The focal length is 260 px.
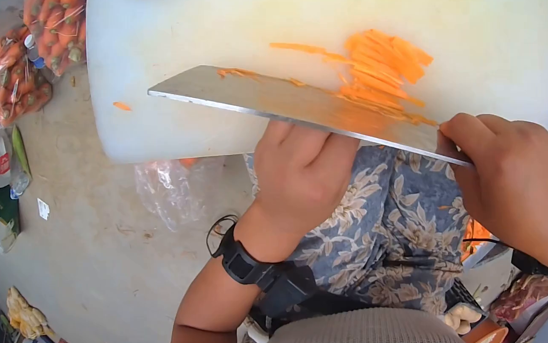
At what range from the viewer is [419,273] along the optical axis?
0.300 meters

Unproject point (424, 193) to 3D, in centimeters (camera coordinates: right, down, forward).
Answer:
(18.2, 2.8, 27.9)

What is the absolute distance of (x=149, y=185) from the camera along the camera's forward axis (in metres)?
0.474

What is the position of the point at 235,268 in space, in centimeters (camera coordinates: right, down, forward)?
(-4.0, 9.2, 23.7)

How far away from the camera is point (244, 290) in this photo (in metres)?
0.256

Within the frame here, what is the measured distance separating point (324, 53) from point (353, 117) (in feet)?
0.200

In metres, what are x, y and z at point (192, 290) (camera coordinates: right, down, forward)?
(-0.101, 0.136, 0.274)

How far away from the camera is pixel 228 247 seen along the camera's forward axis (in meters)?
0.241

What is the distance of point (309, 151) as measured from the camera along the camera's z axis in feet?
0.534

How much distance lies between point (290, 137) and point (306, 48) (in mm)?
75

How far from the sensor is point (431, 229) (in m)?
0.286

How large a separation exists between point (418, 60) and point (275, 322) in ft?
1.245

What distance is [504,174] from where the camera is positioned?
96mm

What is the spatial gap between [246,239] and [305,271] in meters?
0.063

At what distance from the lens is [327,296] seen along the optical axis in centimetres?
30.0

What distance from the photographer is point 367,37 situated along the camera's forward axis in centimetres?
17.0
